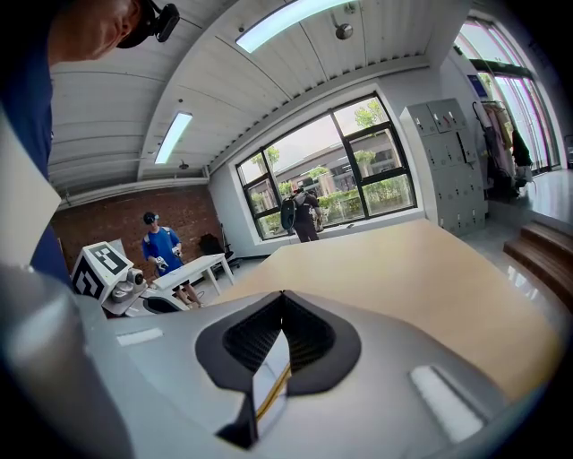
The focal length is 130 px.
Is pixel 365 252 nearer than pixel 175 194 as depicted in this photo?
Yes

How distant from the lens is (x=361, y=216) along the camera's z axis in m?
2.28

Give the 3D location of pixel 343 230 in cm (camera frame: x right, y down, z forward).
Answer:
(98.8, 10.6, 218.8)

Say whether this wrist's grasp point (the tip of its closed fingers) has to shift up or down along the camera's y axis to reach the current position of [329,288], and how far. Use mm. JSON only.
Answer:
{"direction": "down", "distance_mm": 146}

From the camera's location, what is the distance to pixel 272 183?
9.393 ft

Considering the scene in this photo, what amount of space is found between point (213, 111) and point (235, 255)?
3440mm

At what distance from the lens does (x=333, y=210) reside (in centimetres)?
250.9

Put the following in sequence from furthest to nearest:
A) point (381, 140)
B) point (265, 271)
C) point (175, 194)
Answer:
point (175, 194) → point (381, 140) → point (265, 271)

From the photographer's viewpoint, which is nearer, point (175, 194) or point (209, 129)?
point (209, 129)

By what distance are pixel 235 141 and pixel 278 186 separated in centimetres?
141.0

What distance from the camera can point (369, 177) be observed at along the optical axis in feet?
6.61

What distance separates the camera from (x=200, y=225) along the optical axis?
3.24m

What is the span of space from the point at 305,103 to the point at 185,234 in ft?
12.34

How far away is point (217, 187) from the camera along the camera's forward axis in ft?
11.07

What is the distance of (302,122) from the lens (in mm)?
2207

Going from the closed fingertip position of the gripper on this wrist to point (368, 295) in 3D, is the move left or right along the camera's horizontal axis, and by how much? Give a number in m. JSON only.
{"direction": "right", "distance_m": 0.222}

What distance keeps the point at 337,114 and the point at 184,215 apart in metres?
4.00

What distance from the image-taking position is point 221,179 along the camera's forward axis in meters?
3.22

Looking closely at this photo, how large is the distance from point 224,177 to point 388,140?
3561 millimetres

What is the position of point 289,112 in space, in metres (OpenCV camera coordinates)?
(0.077, -1.933, 1.940)

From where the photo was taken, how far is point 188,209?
3020mm

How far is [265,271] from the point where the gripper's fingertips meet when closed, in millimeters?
612

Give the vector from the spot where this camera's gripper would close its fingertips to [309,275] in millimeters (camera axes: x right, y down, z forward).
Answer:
(102, 147, 400)

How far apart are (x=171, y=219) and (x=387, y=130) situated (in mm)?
4742

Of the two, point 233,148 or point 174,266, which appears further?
point 233,148

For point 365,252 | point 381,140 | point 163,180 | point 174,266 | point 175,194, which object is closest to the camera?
point 365,252

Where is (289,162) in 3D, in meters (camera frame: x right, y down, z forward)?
(0.091, -1.272, 2.636)
